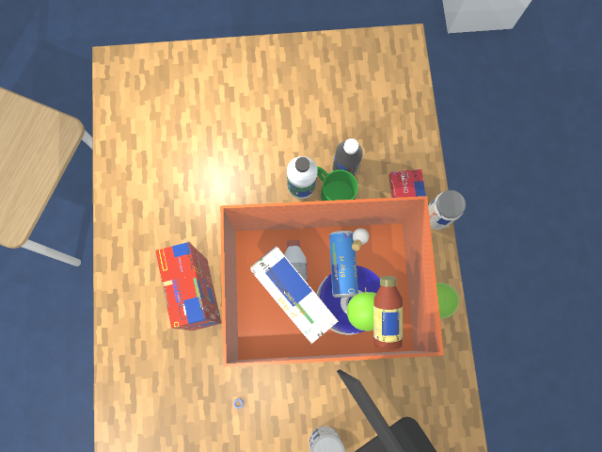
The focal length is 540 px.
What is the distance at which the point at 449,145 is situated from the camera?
2.14m

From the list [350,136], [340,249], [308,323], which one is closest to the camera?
[308,323]

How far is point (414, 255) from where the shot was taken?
45.04 inches

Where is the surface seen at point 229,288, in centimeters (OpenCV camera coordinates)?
(-14.3, 12.4, 106.2)

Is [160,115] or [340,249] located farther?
[160,115]

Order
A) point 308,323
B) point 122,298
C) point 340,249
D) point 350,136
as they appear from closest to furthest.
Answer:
point 308,323 < point 340,249 < point 122,298 < point 350,136

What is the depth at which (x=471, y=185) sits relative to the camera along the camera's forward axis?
2.11 metres

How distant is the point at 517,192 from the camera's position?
2.10 m

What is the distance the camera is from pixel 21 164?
1.62 metres

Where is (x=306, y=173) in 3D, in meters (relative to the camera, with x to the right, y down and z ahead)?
(0.011, -0.110, 1.133)

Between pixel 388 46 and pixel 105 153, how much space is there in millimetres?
744

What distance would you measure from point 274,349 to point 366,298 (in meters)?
0.27

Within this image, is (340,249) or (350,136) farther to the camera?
(350,136)

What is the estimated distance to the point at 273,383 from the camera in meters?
1.17

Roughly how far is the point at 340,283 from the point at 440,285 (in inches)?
9.36

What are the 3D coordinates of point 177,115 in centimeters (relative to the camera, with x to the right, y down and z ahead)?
(-30.0, -26.8, 130.1)

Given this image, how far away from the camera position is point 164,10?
7.389 feet

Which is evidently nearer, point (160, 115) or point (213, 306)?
point (213, 306)

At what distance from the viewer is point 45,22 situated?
7.329 ft

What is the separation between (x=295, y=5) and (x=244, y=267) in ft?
4.82

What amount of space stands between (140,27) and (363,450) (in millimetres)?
1882

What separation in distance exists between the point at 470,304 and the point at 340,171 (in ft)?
3.47

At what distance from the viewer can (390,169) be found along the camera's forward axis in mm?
1279
